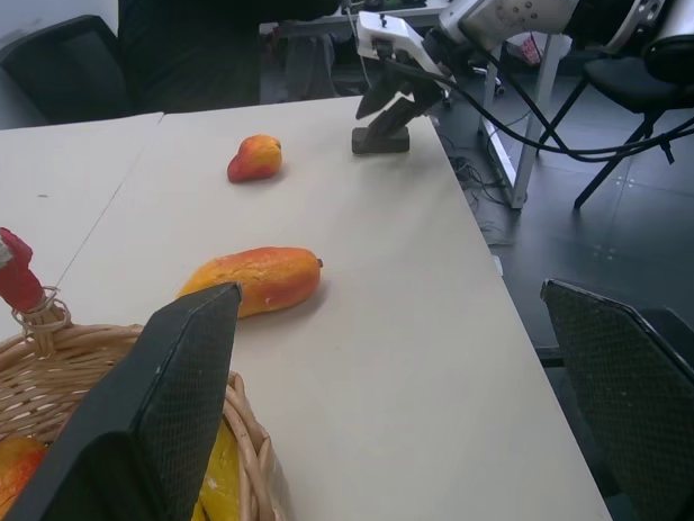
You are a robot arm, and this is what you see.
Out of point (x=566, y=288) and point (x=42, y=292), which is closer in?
Point (x=566, y=288)
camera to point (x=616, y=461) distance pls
76 millimeters
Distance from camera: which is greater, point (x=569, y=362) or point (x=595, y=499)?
Point (x=595, y=499)
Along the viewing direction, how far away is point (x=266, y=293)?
330 millimeters
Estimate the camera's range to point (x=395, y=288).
379 millimeters
